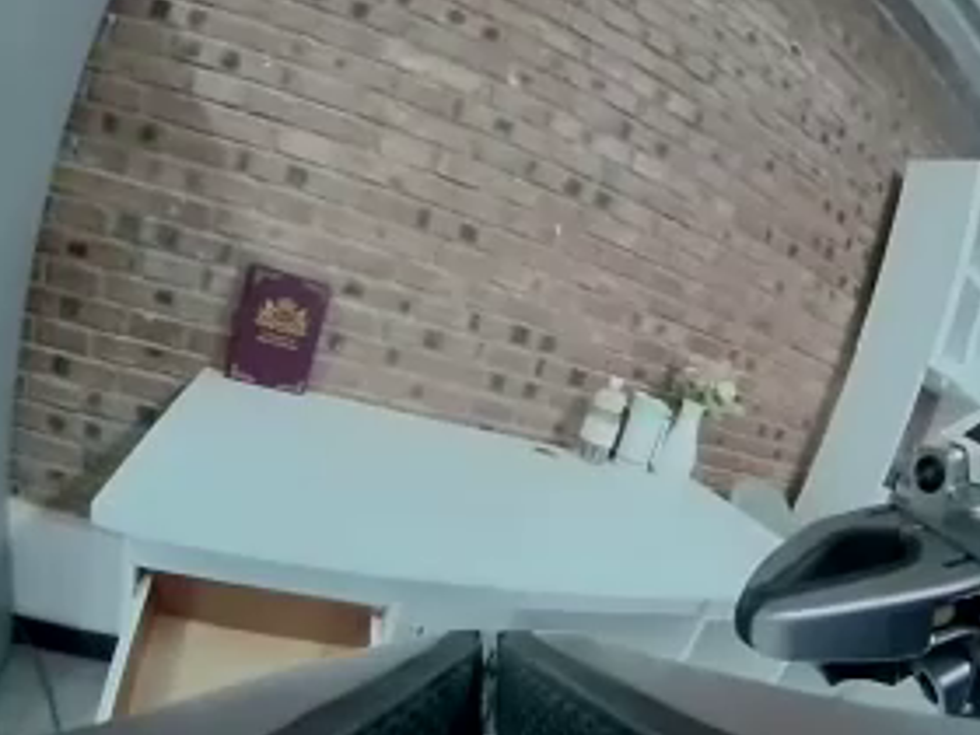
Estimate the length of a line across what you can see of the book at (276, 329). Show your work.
Physical span ≈ 17.2 cm
Opposite edges: (231, 319), (319, 340)
Span in pixels = √((319 − 231)² + (340 − 319)²) = 90 px
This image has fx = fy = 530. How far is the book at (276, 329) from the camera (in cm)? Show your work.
Depth = focal length × physical span ÷ span in pixels = 530 × 17.2 ÷ 90 = 101.3 cm
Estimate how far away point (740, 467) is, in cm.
151.6
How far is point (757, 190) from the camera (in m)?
1.278
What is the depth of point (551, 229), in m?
1.131
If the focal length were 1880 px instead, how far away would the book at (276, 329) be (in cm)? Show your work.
Depth = focal length × physical span ÷ span in pixels = 1880 × 17.2 ÷ 90 = 359.3 cm
